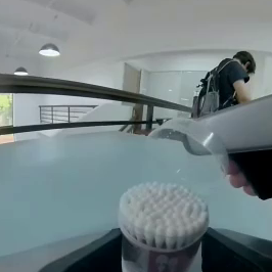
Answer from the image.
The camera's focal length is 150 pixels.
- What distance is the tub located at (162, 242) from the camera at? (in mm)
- The camera is 65 millimeters from the tub located at (162, 242).
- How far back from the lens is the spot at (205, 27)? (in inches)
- It's roughly 96.2 inches from the lens.
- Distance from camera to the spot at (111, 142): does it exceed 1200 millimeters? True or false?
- False
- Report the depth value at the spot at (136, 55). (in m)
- Somewhere near 3.460 meters.
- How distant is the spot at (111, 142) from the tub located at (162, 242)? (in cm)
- Somewhere around 61.6 centimeters.
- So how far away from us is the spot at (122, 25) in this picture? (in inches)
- Looks like 140.1 inches.
